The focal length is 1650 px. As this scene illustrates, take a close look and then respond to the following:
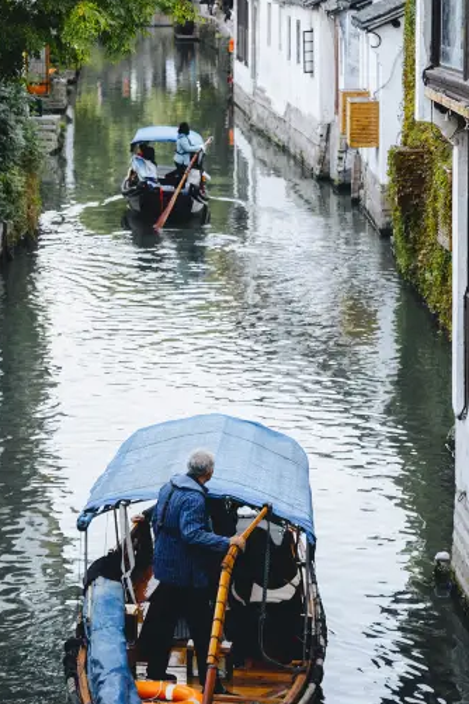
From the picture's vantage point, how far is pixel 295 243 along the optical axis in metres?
30.4

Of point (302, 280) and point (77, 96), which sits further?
point (77, 96)

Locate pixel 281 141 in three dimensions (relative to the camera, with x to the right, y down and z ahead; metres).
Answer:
(1.27, -5.71, 44.64)

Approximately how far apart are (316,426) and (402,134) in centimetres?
1165

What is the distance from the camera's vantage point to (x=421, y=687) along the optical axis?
12.4m

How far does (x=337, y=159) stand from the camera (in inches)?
1455

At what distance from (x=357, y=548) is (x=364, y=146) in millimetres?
17836

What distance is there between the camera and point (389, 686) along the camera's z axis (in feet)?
41.0

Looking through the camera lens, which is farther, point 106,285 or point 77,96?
point 77,96

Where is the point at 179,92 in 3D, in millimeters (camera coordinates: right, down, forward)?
(-1923, -9007, 57028)

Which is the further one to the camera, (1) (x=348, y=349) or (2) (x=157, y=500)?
(1) (x=348, y=349)

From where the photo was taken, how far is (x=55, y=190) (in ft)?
119

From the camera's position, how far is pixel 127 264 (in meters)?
28.6

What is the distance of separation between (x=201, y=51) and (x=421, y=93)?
64.2 meters

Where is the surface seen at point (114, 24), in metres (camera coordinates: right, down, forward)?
(-1.77, -4.83, 24.23)

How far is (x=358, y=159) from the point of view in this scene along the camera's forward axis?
3490 cm

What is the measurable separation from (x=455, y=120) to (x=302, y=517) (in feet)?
11.4

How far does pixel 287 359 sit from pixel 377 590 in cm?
795

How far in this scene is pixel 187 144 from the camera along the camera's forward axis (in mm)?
34752

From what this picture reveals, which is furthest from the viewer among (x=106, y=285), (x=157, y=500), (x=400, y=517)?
(x=106, y=285)

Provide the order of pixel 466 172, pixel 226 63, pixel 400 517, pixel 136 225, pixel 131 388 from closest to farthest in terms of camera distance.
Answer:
pixel 466 172 < pixel 400 517 < pixel 131 388 < pixel 136 225 < pixel 226 63

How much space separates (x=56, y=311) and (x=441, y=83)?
13255mm

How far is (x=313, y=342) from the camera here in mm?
22926
